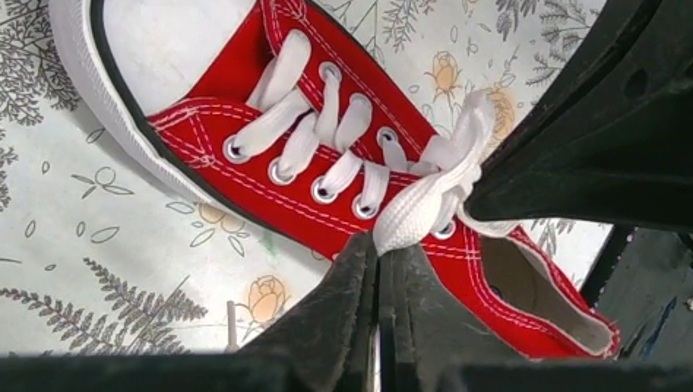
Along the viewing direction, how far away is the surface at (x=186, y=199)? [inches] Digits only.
9.1
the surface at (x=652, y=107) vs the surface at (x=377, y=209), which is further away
surface at (x=377, y=209)
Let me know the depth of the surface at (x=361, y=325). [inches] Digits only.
3.5
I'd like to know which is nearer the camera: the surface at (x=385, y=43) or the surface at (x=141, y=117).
surface at (x=141, y=117)
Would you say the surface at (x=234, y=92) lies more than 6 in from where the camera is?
Yep
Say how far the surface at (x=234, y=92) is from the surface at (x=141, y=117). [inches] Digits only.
1.2
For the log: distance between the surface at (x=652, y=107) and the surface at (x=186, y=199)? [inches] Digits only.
6.2
